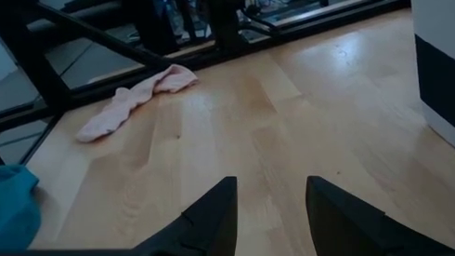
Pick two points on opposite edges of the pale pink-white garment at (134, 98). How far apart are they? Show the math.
True size ≈ 21.5 cm
Endpoints: (78, 132), (186, 68)
Size in pixels = sqrt((186 - 78)^2 + (132 - 68)^2) = 126 px
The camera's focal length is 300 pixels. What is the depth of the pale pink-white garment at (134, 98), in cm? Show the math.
Distance from the camera = focal length * true size / size in pixels = 300 * 21.5 / 126 = 51.2 cm
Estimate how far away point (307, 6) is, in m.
2.430
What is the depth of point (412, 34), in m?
0.496
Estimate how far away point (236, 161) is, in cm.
32.8
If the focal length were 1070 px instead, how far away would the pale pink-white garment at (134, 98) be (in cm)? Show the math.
Distance from the camera = focal length * true size / size in pixels = 1070 * 21.5 / 126 = 182.6 cm
